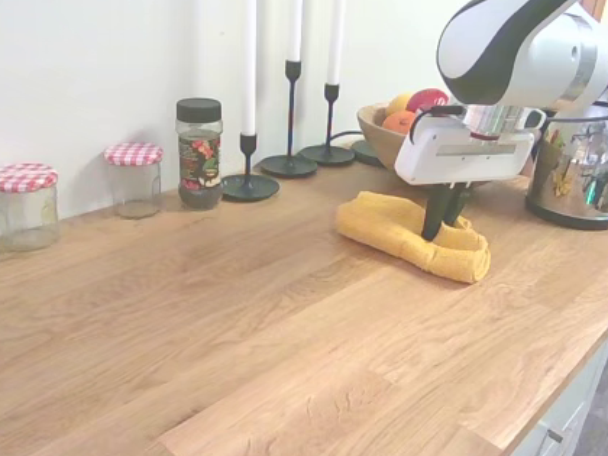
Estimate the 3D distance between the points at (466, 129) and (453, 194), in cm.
9.8
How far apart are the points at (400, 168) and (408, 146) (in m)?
0.03
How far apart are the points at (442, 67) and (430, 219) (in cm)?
26.2
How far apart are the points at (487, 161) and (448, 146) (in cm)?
7.8
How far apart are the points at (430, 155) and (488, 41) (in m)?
0.18
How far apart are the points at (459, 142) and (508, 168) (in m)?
0.11
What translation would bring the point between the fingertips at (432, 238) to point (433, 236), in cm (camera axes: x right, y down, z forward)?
-0.2, -0.2, -1.6
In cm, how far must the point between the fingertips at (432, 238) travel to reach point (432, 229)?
2.2
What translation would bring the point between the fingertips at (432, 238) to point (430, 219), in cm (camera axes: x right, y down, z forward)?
-0.7, -2.6, -1.9
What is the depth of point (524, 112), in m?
0.67
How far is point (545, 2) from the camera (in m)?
0.46
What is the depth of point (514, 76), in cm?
52.3
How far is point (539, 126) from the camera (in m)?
0.71
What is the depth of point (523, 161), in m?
0.75
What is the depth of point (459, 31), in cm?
53.3
